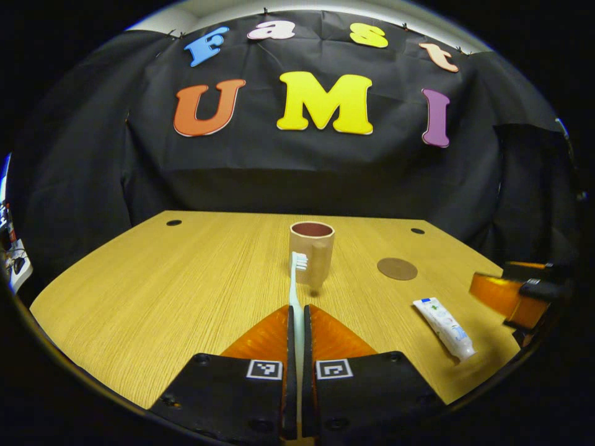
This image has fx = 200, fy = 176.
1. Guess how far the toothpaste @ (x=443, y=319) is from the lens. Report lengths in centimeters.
About 18.9 cm.
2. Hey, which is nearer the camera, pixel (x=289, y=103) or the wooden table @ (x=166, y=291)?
The wooden table @ (x=166, y=291).
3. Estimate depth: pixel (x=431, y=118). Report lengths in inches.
About 20.6 in.
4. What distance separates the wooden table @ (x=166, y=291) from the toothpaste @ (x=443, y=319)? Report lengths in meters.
About 0.422 m.
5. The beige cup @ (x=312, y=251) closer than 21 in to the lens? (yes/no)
Yes.
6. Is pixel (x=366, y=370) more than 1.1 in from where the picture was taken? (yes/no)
Yes.
